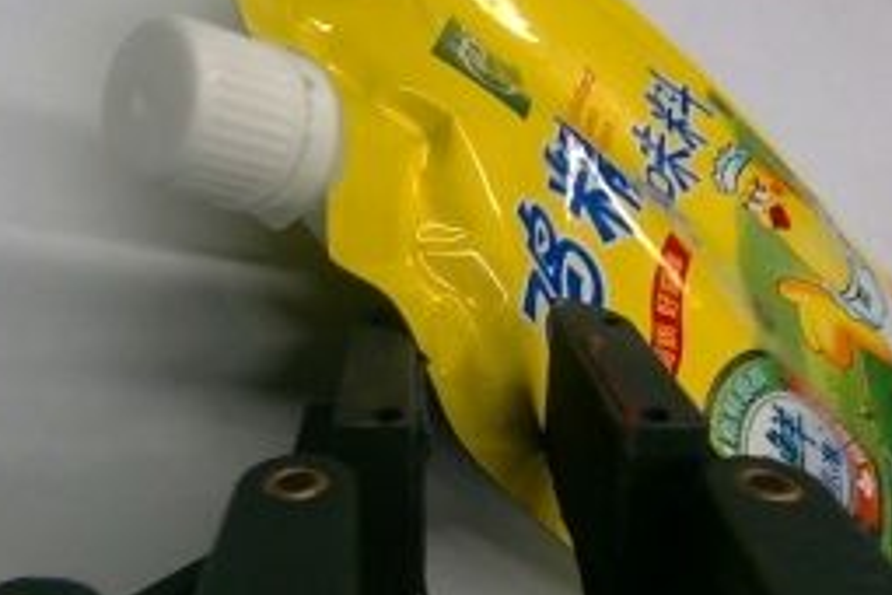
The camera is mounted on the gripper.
how long is the cap at pixel (218, 103) actually, not in the image
a) 49 mm
b) 28 mm
c) 16 mm
d) 9 mm
b
Is the cap at pixel (218, 103) or the yellow pouch at pixel (557, 173) the nearer one?
a) the yellow pouch
b) the cap
b
For a two-finger grasp, how wide is the cap at pixel (218, 103) (mm)?
18 mm
